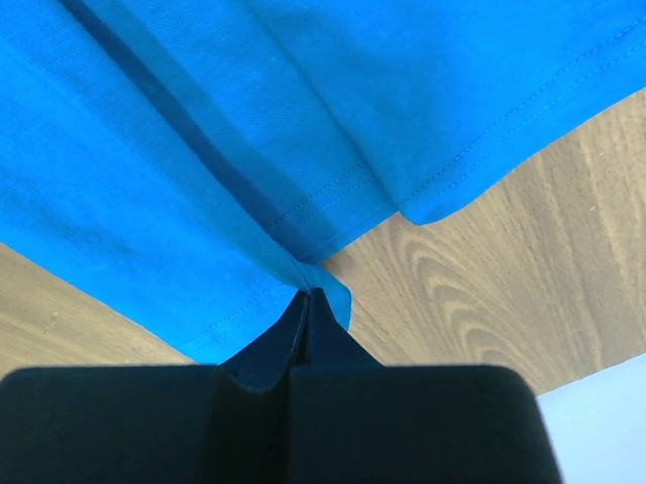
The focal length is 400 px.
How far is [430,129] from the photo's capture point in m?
0.14

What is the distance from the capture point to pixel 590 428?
26.6 cm

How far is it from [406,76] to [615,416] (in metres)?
0.28

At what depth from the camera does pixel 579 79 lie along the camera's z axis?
136 mm

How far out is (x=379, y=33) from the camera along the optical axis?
11.8cm

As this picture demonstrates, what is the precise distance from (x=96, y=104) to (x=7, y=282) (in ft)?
0.31

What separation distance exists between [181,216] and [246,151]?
36 mm

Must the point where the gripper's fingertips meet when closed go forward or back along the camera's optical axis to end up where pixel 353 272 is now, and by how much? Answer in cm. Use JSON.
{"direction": "forward", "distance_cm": 3.4}

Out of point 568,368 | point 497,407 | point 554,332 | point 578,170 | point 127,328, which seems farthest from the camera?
point 568,368

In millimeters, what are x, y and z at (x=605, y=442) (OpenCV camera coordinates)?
(185, 130, 260)

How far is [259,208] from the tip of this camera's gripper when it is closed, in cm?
3.9

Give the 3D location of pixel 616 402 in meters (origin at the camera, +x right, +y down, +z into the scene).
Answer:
(0.194, 0.105, 0.263)

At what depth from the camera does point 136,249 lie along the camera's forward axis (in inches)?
6.00

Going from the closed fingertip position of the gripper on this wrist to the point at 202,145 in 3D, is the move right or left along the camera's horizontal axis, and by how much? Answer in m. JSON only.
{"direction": "left", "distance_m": 0.037}

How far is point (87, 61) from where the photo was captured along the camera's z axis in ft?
0.37

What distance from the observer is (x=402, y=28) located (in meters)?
0.12

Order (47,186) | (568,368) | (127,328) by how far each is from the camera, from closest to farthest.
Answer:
(47,186), (127,328), (568,368)

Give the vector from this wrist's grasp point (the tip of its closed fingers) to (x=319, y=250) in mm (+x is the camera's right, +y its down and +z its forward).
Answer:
(3, -17, 16)

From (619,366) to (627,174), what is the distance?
0.544 feet

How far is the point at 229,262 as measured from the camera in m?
0.16

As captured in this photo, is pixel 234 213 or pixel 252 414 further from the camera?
pixel 234 213

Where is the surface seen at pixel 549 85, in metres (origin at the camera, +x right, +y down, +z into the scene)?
(0.078, -0.055, 0.136)

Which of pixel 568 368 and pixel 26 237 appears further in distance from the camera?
pixel 568 368

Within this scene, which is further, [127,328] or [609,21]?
[127,328]

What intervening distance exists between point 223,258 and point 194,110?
0.06m

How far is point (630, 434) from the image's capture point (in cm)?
25.7

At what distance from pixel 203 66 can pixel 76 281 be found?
98mm
